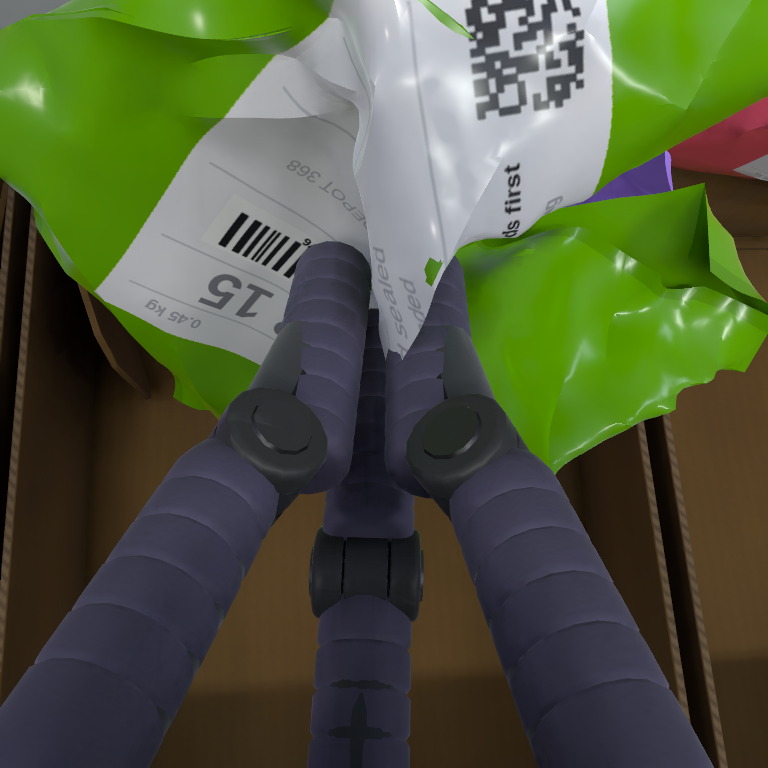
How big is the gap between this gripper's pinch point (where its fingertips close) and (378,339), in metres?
0.003

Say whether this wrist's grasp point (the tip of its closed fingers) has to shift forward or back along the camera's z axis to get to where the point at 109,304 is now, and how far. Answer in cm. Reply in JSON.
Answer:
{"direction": "forward", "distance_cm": 2.0}

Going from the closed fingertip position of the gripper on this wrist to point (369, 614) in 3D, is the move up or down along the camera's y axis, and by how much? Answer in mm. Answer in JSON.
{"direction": "down", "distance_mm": 43}

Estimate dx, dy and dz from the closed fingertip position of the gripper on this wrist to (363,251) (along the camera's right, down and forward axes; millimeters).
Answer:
(-3, -16, 15)

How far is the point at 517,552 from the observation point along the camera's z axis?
0.247 ft

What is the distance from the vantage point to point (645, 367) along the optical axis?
16.7cm

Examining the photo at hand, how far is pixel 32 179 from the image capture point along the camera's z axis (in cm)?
12.6

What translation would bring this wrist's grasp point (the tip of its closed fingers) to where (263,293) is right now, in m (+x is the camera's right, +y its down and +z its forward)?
(-0.024, -0.009, 0.025)

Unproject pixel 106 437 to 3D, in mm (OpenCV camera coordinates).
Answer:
(-162, 31, 426)

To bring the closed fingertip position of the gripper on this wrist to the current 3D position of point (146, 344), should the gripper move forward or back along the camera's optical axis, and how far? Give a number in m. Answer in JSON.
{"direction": "forward", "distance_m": 0.032}

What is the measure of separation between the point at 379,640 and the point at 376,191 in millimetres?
63

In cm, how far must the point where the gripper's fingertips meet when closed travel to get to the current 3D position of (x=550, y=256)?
4.6

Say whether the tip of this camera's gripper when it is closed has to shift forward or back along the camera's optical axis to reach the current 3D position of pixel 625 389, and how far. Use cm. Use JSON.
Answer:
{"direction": "forward", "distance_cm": 3.6}

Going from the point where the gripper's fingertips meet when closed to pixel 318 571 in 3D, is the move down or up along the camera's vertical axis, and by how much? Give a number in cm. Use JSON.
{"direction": "down", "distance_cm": 3.7}

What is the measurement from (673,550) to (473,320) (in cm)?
25.3

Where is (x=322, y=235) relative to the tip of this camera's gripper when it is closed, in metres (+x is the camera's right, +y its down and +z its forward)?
(-0.011, -0.019, 0.014)

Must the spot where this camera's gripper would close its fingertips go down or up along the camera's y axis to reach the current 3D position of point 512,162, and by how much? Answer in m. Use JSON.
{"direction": "up", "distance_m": 0.018}

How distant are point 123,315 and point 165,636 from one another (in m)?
0.098

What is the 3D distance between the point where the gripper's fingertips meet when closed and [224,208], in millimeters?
37

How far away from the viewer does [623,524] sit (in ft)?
1.205
